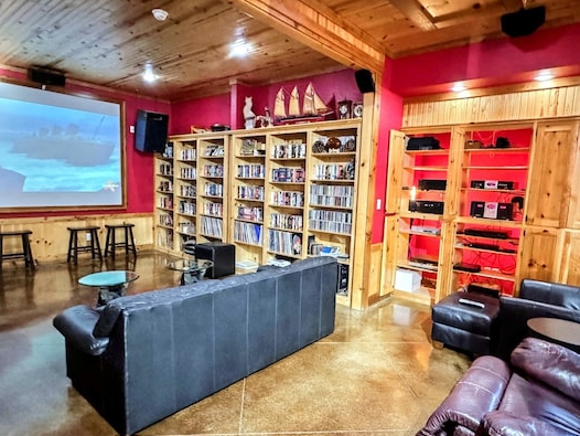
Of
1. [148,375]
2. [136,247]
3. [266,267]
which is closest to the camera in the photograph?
[148,375]

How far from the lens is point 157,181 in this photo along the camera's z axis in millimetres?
7346

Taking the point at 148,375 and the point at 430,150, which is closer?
the point at 148,375

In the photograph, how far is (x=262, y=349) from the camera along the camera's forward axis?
2.81 m

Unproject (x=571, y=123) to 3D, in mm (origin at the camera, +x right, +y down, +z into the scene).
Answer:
(2810, -944, 3655)

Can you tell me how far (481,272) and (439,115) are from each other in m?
1.91

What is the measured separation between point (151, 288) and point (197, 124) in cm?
338

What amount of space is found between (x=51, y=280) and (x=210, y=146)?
304 centimetres

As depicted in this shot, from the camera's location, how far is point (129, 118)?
689cm

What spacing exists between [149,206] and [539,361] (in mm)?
6841

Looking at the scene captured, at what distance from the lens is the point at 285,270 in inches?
116

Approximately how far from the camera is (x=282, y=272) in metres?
2.93

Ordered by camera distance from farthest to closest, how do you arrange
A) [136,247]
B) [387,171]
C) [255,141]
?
[136,247], [255,141], [387,171]

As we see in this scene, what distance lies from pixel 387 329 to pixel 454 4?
116 inches

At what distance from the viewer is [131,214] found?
7042mm

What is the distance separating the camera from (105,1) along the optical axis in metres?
3.34

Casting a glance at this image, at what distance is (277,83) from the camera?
5.57m

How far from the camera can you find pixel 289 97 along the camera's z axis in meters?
5.29

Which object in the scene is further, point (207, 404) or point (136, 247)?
point (136, 247)

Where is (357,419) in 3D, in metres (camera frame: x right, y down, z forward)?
(0.42, 1.26, 2.25)

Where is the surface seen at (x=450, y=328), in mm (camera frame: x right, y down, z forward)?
(1401, 964, 3160)

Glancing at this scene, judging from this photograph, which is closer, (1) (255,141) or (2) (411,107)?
(2) (411,107)

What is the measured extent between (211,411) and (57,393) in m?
1.06
